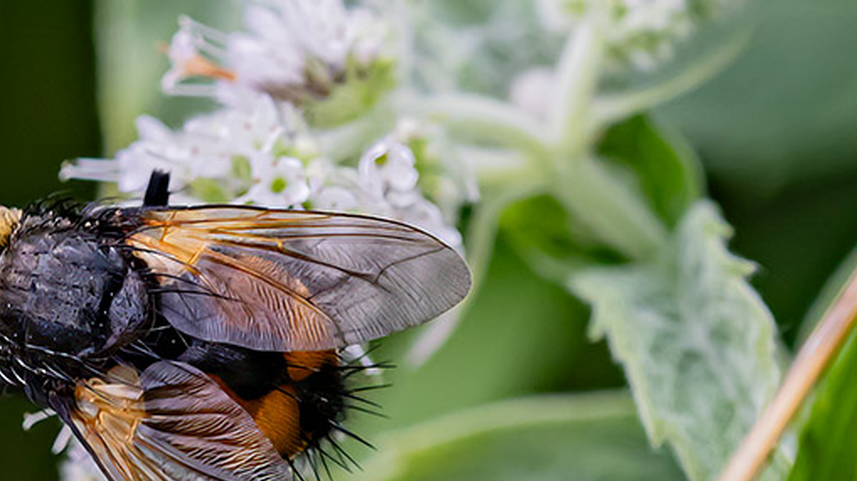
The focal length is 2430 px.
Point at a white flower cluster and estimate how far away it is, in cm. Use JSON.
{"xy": [283, 115], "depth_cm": 6.9}
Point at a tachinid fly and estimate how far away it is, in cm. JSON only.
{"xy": [187, 359], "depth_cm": 7.6}
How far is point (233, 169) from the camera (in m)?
0.069
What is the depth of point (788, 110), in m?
0.092
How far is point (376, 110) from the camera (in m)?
0.069
